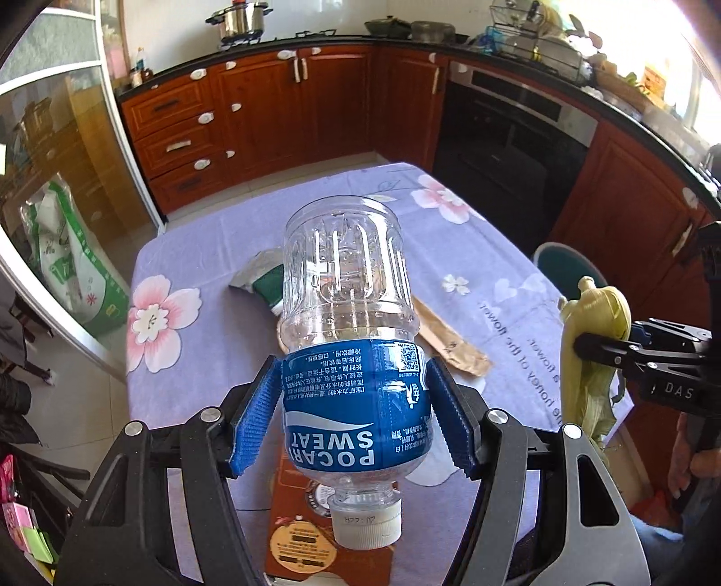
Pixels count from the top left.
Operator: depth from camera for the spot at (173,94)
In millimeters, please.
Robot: Approximately 759 mm.
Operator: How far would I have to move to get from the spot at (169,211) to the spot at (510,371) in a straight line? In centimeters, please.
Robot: Best guess: 151.8 cm.
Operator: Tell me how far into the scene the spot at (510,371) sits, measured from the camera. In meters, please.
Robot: About 0.264 m from the camera.
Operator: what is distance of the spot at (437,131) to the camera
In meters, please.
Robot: The spot at (437,131) sits about 0.968 m away.
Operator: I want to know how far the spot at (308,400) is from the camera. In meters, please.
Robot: I'd estimate 0.088 m.
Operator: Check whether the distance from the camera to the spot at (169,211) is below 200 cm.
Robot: yes
